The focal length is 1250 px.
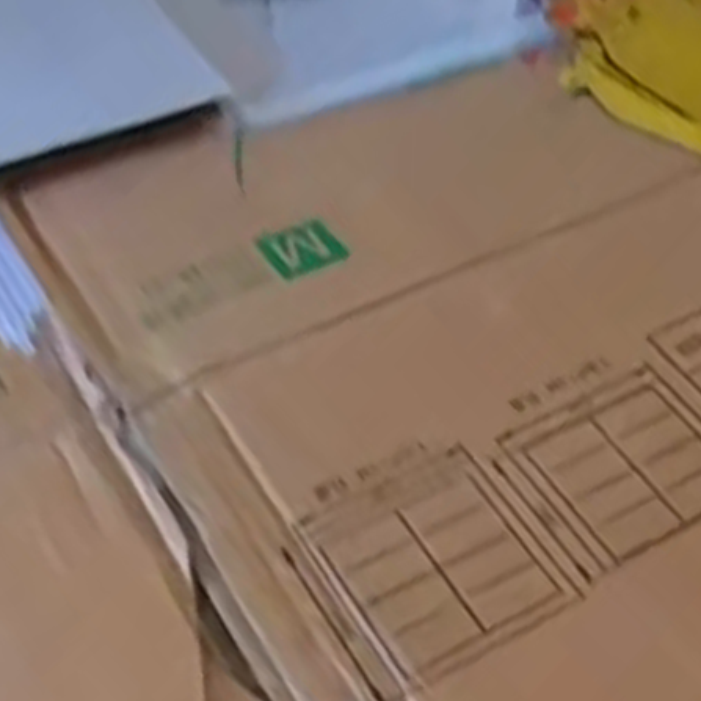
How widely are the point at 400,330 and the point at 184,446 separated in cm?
10.7

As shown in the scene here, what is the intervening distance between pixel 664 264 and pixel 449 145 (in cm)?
13.8

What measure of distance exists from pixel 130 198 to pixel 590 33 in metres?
0.270

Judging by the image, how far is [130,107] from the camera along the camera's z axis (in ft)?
2.302

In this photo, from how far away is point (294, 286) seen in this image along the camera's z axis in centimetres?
55.4

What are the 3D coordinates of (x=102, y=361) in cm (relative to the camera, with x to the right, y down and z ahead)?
(-10.1, 0.5, 52.6)

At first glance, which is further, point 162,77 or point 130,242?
point 162,77

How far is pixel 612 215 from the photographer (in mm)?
578

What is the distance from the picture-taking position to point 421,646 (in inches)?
16.66

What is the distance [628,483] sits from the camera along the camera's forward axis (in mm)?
469

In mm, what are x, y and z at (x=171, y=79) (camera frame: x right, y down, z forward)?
(-97, -148, 698)

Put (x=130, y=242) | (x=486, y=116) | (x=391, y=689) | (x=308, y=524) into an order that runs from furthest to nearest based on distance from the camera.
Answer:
1. (x=486, y=116)
2. (x=130, y=242)
3. (x=308, y=524)
4. (x=391, y=689)

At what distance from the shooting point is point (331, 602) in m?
0.437

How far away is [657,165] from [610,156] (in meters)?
0.025

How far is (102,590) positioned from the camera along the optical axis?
0.439 meters

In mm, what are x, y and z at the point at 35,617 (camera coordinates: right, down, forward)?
(-106, 90, 430)

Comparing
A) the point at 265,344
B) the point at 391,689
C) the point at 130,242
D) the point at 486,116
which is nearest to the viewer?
the point at 391,689

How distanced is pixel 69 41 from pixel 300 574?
39.7cm

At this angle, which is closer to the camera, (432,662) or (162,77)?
(432,662)

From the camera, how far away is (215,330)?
535mm

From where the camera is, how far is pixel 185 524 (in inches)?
18.27

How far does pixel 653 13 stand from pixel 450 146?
15.4cm

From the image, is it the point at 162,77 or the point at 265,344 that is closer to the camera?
the point at 265,344
